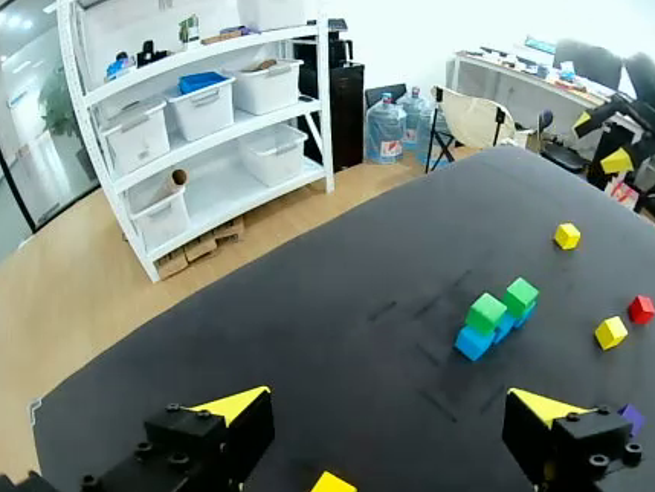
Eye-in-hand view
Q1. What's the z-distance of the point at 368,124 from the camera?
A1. roughly 78.9in

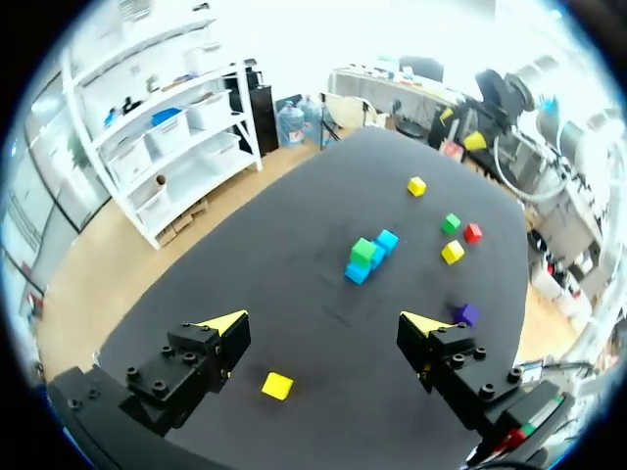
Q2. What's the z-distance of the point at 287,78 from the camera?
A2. roughly 67.5in

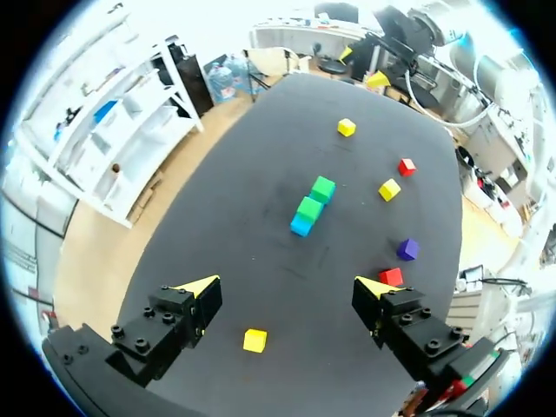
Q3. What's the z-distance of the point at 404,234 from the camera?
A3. roughly 12.4in

